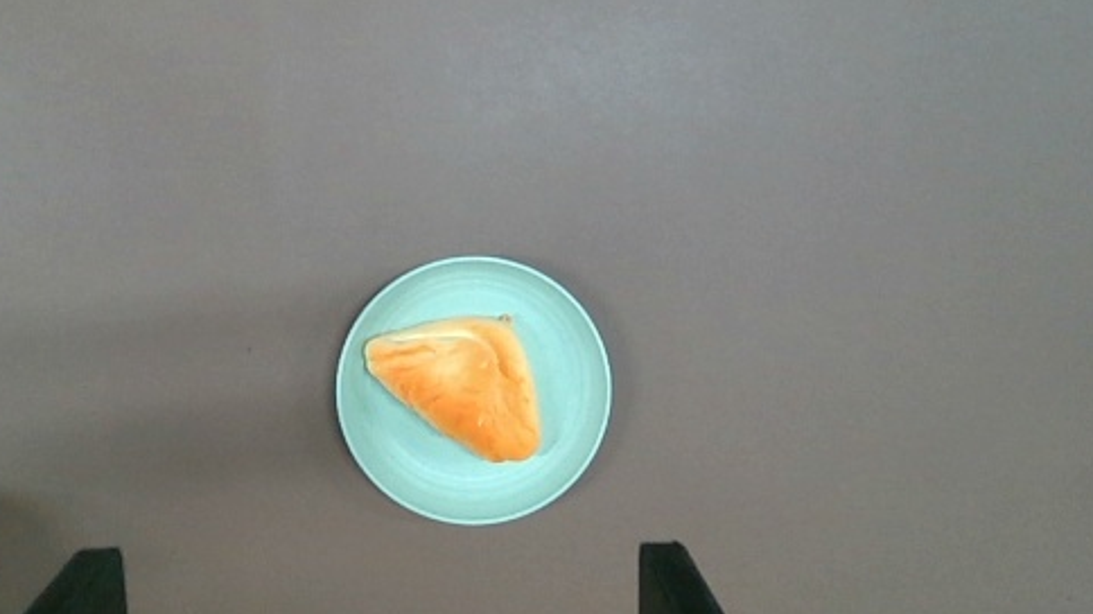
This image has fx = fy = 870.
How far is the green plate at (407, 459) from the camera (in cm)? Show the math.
Actual size: about 20.0 cm
Edge pixels: (337, 391), (610, 391)
Size in pixels = 610 - 337 = 273 px
Distance from the camera = focal length * actual size / size in pixels = 870 * 20.0 / 273 = 63.7 cm
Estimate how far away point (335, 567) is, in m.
0.668
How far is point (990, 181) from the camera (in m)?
0.644
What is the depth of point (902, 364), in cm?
65.5
